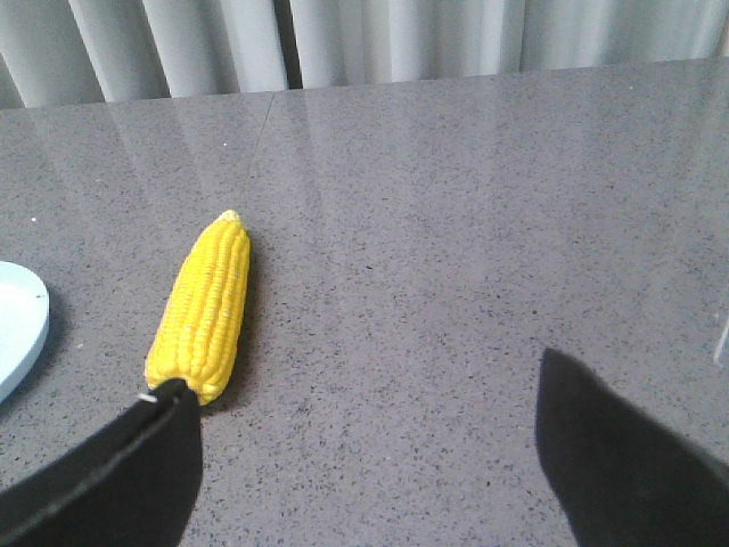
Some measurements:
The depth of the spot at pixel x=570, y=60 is 70 centimeters.
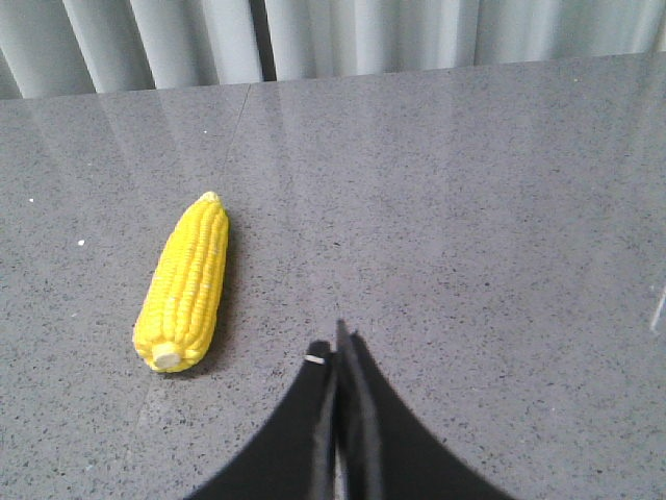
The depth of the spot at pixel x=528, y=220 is 44 centimeters.
